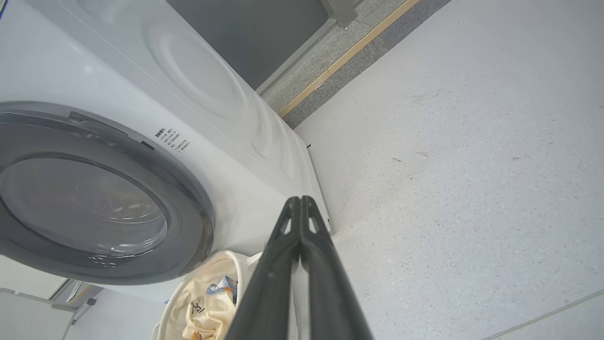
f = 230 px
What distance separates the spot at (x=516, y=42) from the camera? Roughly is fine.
~0.59 metres
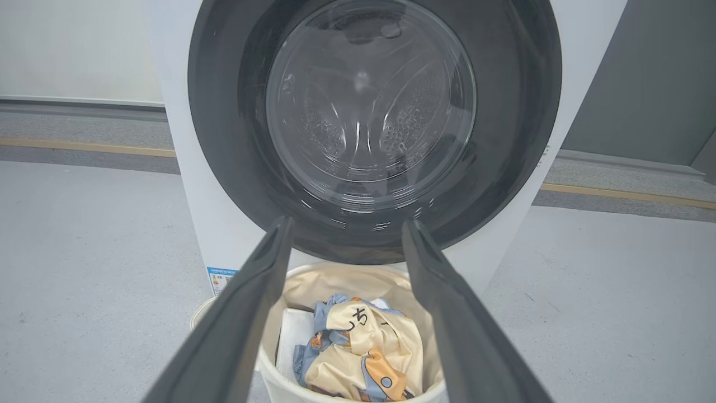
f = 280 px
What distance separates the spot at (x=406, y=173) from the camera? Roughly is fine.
~0.46 metres
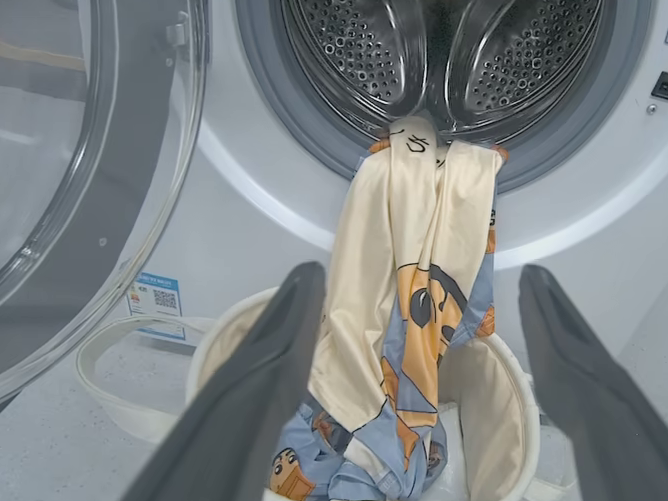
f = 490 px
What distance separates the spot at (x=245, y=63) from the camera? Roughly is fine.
~0.44 metres
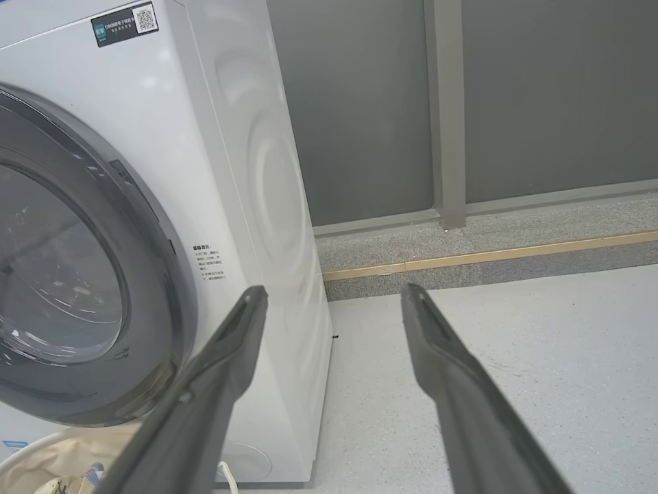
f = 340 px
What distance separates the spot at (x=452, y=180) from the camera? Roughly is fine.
~1.17 metres
